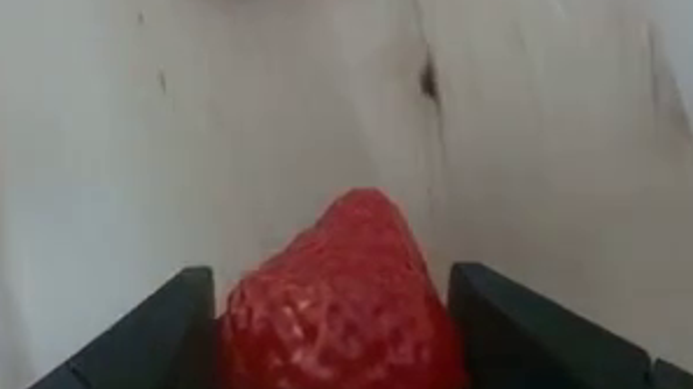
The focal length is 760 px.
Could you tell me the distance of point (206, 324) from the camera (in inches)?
3.56

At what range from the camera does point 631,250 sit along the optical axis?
0.116m

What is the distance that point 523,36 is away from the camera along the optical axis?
0.120 metres

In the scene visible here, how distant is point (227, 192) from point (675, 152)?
0.234 ft

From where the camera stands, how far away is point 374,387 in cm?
9.0

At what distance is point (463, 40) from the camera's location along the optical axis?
0.122 m

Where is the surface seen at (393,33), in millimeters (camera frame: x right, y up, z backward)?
(7, 26, -125)

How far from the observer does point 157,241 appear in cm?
13.8

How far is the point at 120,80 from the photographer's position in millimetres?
140

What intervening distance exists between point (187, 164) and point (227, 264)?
20 mm

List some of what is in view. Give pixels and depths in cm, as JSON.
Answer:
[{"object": "small red toy strawberry", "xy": [339, 317], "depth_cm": 9.0}]

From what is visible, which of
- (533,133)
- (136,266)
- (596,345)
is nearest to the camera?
(596,345)

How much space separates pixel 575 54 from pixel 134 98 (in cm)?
7.7

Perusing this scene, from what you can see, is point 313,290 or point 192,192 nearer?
point 313,290

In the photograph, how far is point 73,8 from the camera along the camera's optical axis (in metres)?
0.142

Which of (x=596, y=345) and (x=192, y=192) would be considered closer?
(x=596, y=345)

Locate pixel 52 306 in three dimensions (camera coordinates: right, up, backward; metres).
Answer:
(-0.058, -0.022, -0.145)

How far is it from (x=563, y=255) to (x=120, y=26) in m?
0.088
